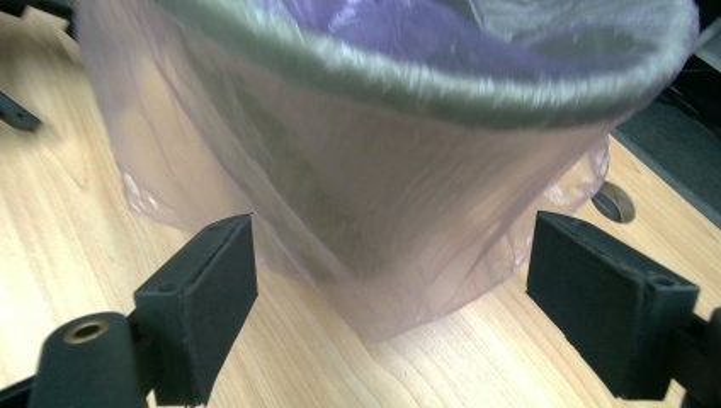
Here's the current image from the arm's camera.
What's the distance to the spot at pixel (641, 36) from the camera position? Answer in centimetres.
11.9 centimeters.

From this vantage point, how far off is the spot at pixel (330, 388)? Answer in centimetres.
22.5 centimeters.

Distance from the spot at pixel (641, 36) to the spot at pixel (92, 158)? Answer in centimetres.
32.4 centimeters.

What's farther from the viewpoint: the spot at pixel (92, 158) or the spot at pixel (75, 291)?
The spot at pixel (92, 158).

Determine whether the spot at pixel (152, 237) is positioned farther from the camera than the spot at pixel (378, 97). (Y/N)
Y.

